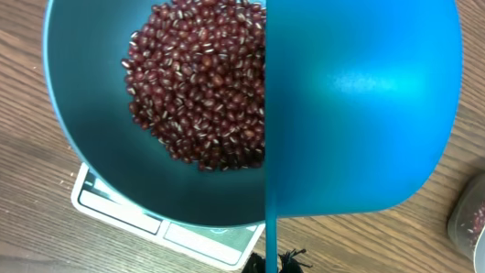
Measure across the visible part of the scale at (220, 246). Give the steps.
True size: about 15.2 cm
Edge pixels: (73, 189), (252, 249)
Size in the image = sqrt((252 - 73)^2 + (249 - 189)^2) = 189 px
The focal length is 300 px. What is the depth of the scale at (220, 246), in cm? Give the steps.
Depth = focal length * true size / size in the image = 300 * 15.2 / 189 = 24.1 cm
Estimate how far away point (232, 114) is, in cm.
19.6
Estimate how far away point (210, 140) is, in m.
0.202
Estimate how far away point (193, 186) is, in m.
0.193
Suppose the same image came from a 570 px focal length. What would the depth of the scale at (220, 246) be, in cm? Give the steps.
Depth = focal length * true size / size in the image = 570 * 15.2 / 189 = 45.8 cm
